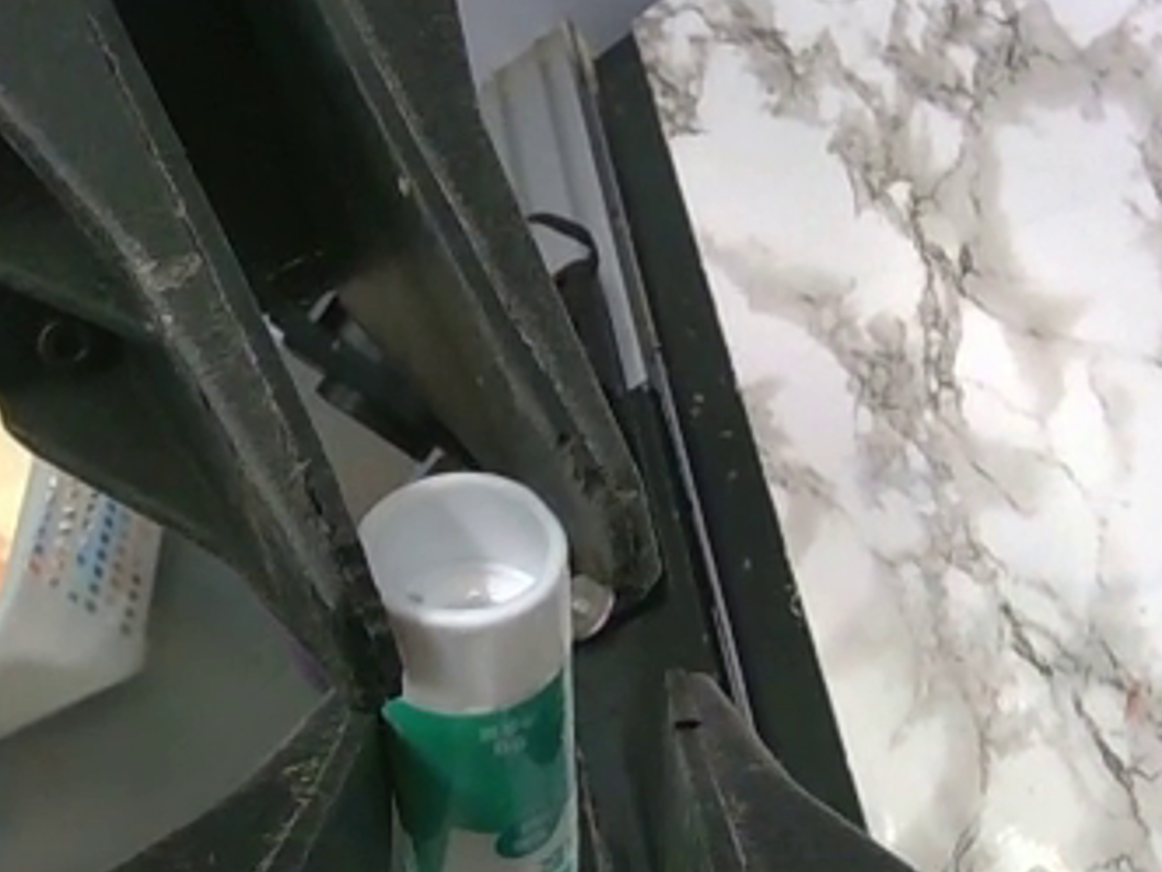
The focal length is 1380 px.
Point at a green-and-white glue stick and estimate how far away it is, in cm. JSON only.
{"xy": [463, 551], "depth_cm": 12.1}
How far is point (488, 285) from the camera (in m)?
0.12
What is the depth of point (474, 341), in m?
0.13
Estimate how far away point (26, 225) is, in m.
0.14
